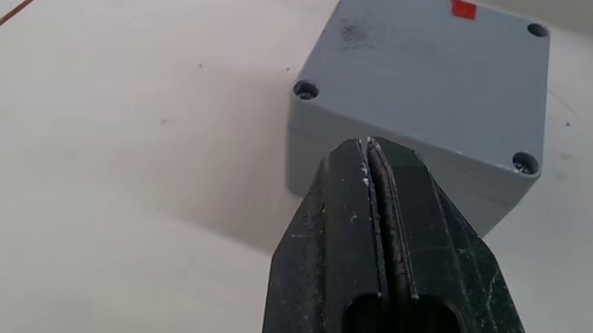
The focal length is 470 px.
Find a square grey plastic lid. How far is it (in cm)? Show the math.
Position in the image: (438, 64)
Opposite edges: (322, 36), (545, 102)
Span in pixels = sqrt((545 - 322)^2 + (102 - 36)^2) = 233 px
Physical span: about 7.3 cm
Depth = focal length * physical span / span in pixels = 470 * 7.3 / 233 = 14.7 cm
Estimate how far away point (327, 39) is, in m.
0.153
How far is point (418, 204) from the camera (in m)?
0.069
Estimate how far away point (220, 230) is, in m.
0.173
